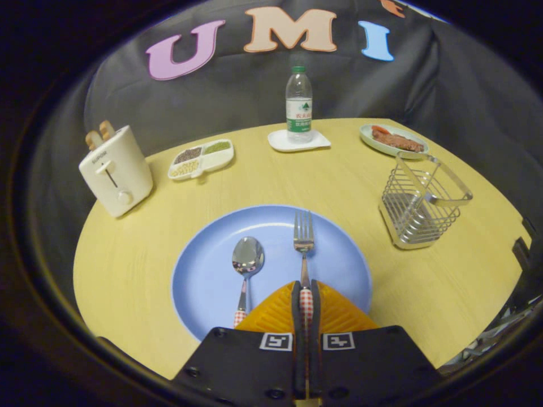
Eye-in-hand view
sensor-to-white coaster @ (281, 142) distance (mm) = 446
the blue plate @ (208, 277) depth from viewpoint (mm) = 186
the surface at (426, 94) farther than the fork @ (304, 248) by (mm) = 354
